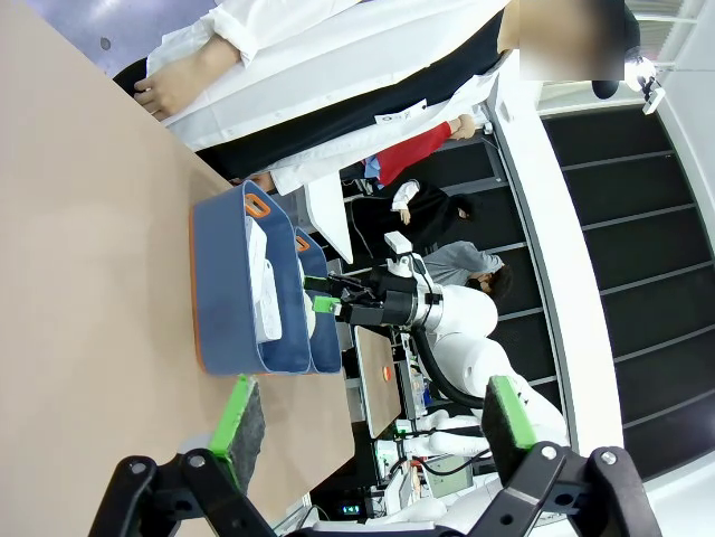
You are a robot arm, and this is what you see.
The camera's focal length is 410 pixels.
2.5 meters — is the surface at (673,281) closer than that to the camera? -> No.
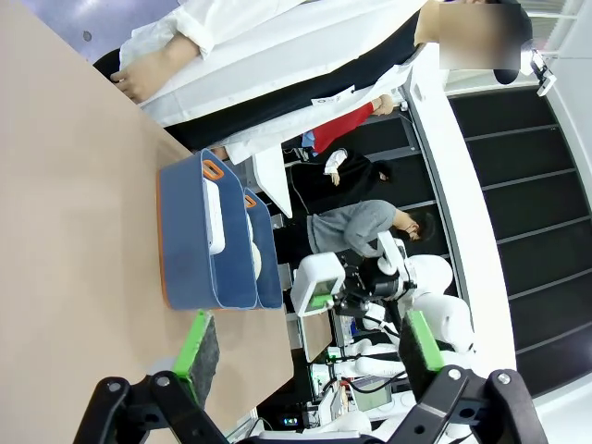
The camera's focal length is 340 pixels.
2 meters — is the surface at (474,264) closer than that to the camera? -> No.
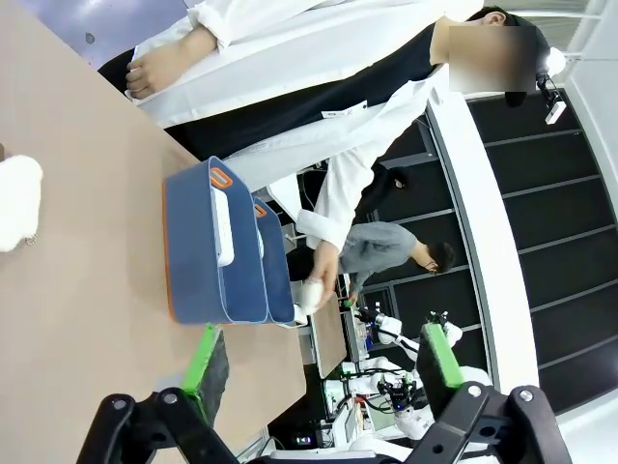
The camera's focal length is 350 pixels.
0.18 meters — is the surface at (108,375) closer than that to the camera? -> No.
